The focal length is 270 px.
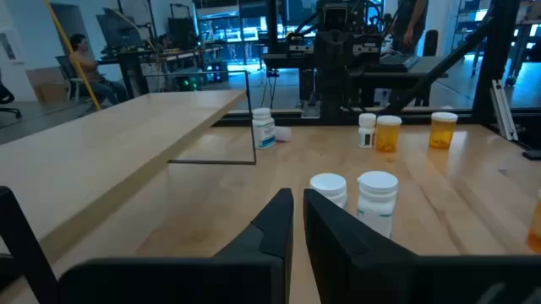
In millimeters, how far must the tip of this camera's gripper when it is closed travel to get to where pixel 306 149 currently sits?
487

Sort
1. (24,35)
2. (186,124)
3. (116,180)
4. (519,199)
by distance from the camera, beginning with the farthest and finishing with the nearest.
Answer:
(24,35) → (519,199) → (186,124) → (116,180)

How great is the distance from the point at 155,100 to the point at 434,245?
44.0 cm

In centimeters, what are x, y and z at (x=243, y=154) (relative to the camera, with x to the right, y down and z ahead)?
(-6.4, 0.1, 58.6)

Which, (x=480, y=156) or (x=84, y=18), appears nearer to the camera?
(x=480, y=156)

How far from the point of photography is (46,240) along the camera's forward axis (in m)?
0.137

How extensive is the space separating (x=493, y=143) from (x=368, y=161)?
0.277 meters

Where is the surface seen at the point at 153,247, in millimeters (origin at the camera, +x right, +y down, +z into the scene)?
(-149, 115, 339)

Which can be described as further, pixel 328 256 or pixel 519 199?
pixel 519 199

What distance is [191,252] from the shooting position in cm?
32.5

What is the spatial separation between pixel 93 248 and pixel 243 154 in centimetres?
32.1

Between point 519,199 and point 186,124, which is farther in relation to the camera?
point 519,199

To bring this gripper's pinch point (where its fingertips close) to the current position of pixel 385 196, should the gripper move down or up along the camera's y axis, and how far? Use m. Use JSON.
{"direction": "down", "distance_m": 0.025}

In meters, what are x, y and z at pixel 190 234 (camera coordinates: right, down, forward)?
(-0.107, 0.104, 0.356)

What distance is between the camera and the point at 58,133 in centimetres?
31.1

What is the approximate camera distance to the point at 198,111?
0.362 m

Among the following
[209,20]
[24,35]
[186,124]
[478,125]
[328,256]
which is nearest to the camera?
[328,256]

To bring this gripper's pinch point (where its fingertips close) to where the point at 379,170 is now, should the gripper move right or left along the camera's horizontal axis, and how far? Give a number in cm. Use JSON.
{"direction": "right", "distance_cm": 17.9}

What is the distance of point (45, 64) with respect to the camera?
438.7 centimetres

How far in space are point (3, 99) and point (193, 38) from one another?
10.083 ft

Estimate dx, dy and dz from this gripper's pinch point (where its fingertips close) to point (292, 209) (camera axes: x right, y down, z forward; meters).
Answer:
(-0.004, -0.002, -0.022)

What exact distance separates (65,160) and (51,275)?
4.98 inches

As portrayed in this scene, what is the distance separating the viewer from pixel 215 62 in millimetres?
3689

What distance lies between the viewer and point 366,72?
3.653 feet

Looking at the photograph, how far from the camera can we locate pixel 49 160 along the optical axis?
0.764 feet

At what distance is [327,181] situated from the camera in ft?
0.973

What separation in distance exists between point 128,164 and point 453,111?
2.575 feet
